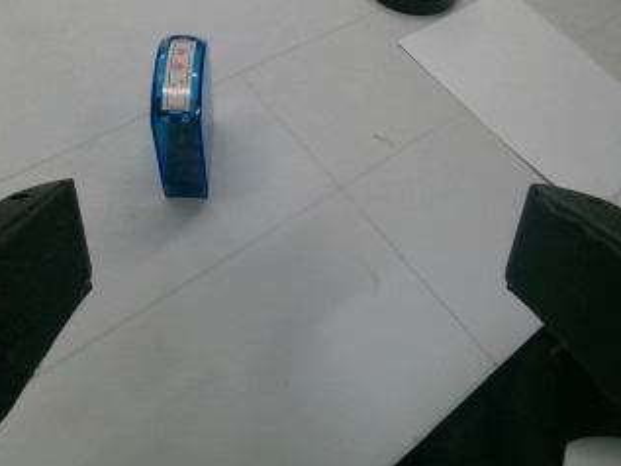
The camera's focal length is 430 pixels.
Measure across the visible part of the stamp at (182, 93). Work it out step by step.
True span ~ 6.8 cm
Edge pixels: (182, 36), (182, 196)
Span in the image = 196 - 36 = 160 px
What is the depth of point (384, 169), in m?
0.221
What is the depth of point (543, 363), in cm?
22.1
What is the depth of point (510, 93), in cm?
25.4
